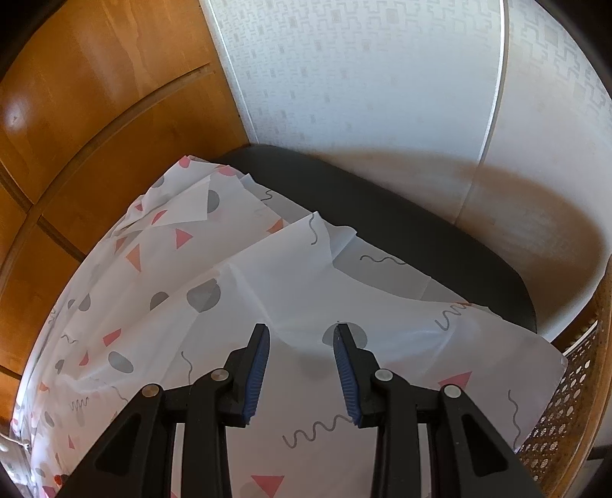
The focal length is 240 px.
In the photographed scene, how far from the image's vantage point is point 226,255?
0.250 meters

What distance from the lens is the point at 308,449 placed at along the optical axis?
0.467ft

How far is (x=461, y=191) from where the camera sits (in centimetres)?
20.7

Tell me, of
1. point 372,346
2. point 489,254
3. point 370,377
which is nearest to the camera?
point 370,377

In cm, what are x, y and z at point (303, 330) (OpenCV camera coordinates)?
(0.2, 4.5, 16.4)

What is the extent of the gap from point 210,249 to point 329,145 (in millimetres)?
219

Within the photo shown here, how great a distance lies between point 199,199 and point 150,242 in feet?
0.273

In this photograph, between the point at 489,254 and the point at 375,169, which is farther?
the point at 375,169

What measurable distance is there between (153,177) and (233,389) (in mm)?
386

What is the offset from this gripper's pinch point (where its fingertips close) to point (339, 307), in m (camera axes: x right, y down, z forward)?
(0.027, -0.006, 0.043)

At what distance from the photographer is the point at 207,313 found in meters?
0.173

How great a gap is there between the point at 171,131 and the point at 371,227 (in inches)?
13.64

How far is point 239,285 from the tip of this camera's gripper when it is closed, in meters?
0.065

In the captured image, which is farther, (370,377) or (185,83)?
(185,83)

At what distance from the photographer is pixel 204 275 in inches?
6.90

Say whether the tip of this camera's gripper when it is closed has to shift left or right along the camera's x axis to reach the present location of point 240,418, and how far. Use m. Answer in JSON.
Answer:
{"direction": "left", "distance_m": 0.020}

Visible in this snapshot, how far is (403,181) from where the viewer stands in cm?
26.1

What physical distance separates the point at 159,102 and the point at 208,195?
0.205m

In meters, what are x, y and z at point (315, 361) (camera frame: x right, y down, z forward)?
(0.012, 0.074, 0.177)

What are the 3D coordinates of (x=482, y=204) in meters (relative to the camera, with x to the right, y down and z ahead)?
(0.199, -0.069, 0.194)

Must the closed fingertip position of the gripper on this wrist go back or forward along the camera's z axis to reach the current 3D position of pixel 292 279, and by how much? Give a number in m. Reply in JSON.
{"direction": "forward", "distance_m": 0.050}

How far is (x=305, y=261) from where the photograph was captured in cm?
19.2

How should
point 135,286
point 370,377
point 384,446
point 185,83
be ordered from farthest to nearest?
point 185,83, point 135,286, point 370,377, point 384,446

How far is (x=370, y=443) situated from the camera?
0.446 ft

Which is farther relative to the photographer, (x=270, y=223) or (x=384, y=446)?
(x=270, y=223)

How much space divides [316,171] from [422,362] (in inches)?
10.43

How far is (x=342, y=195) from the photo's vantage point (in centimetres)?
27.3
